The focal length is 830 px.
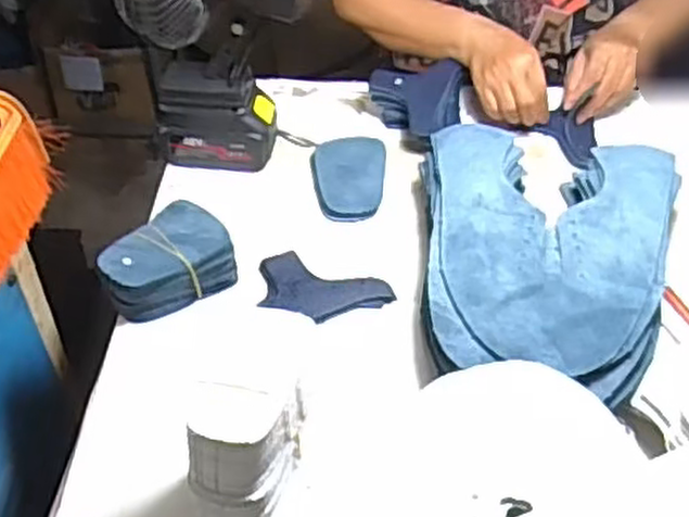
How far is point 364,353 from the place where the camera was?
0.698 meters

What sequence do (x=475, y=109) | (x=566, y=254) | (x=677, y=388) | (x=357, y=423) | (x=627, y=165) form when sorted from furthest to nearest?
(x=475, y=109) > (x=627, y=165) > (x=566, y=254) > (x=677, y=388) > (x=357, y=423)

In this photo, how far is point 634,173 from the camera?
77.5 centimetres

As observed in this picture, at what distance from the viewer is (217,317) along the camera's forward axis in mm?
718

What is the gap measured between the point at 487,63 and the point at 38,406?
2.002 feet

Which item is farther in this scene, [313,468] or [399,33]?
[399,33]

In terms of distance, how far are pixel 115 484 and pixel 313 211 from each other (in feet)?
1.133

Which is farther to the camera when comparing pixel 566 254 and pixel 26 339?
pixel 26 339

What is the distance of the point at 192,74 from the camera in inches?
32.65

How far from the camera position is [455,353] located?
621 mm

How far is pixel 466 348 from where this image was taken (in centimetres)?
62.1

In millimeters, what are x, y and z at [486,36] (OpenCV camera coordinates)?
(160, -249, 931)

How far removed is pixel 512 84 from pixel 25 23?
1.772 metres

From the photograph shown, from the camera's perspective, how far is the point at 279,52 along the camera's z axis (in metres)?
1.521

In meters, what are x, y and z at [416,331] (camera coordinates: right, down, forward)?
(0.062, 0.063, 0.713)

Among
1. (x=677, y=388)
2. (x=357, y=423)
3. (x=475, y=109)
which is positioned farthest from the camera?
(x=475, y=109)

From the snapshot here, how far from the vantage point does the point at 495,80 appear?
0.891 metres

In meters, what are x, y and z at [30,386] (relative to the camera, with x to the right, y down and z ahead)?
(-0.328, 0.133, 0.865)

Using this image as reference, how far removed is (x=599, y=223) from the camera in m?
0.722

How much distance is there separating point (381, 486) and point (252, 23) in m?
0.483

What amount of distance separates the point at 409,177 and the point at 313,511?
40.5 cm

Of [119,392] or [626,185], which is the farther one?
[626,185]

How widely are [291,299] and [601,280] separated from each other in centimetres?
26.2
